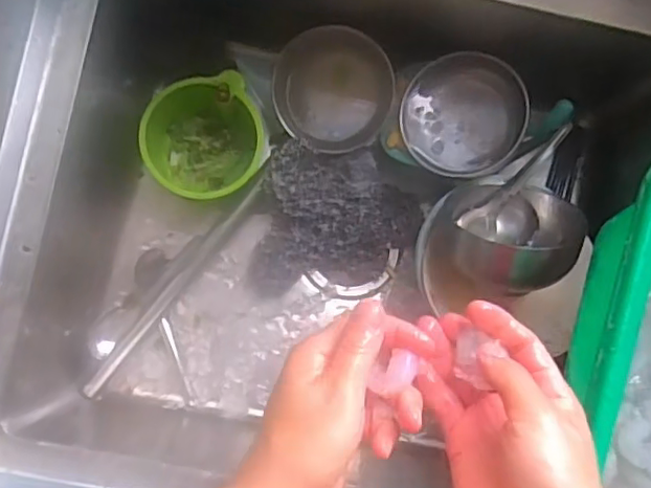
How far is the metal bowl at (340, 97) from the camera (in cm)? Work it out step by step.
Opposite edges: (332, 25), (332, 153)
True span ~ 13.7 cm
Apparent span = 153 - 25 = 128 px
Focal length ~ 610 px
Distance from the camera = focal length * true span / apparent span = 610 * 13.7 / 128 = 65.3 cm
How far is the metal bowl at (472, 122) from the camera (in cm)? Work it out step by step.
Opposite edges: (398, 112), (530, 112)
True span ~ 13.2 cm
Apparent span = 530 - 398 = 132 px
Distance from the camera = focal length * true span / apparent span = 610 * 13.2 / 132 = 61.0 cm
